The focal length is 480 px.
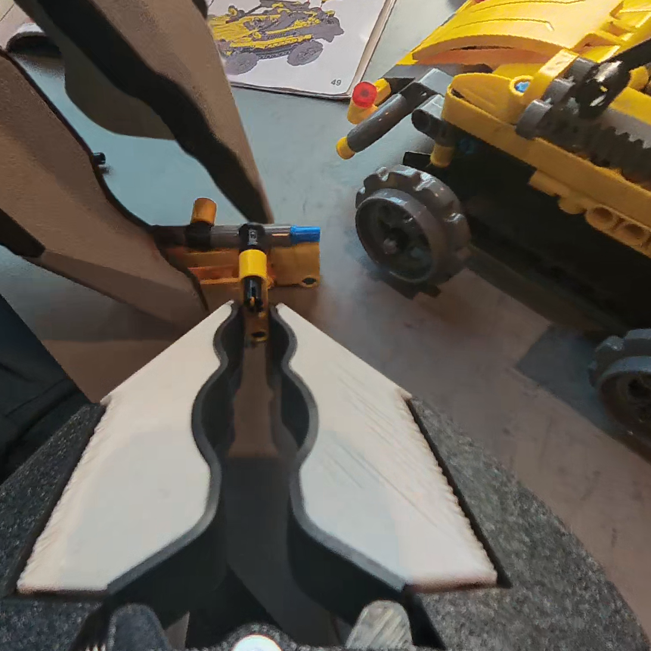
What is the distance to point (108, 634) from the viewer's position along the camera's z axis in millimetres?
54

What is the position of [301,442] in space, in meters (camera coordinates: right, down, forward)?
(-0.006, 0.027, 0.106)

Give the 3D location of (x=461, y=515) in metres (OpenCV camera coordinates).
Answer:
(0.020, 0.030, 0.075)

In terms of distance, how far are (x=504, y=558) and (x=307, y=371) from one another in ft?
0.169

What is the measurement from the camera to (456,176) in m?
0.158

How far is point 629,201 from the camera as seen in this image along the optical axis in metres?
0.127

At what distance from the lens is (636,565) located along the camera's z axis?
0.129 metres

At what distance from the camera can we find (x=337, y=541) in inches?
2.68

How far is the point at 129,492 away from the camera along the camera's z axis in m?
0.071

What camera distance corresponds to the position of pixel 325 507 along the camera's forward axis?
0.240ft

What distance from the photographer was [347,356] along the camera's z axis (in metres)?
0.112

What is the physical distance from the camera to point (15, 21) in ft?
0.779

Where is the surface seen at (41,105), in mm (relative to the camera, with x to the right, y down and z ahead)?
(-62, -47, 99)
